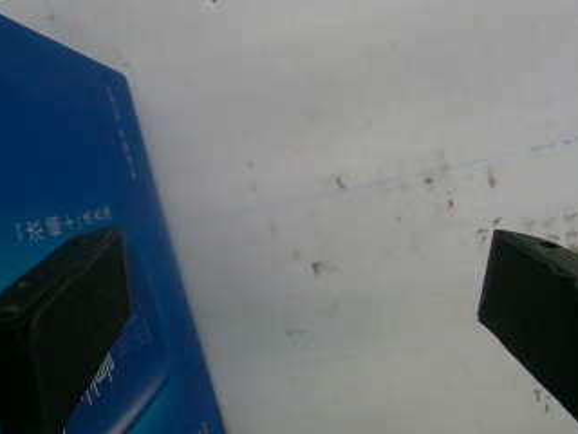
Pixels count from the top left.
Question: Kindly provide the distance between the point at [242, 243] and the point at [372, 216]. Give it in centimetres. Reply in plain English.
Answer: Roughly 7.5 cm.

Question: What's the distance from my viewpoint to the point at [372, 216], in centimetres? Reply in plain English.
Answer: Around 21.9 cm.

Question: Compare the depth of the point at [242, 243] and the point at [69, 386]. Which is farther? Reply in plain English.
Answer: It would be the point at [242, 243].

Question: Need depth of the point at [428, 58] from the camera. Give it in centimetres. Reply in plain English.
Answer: I'd estimate 20.4 cm.

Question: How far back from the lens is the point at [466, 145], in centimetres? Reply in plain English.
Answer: Roughly 21.0 cm from the viewpoint.

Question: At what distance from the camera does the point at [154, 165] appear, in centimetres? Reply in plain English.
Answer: Approximately 22.2 cm.

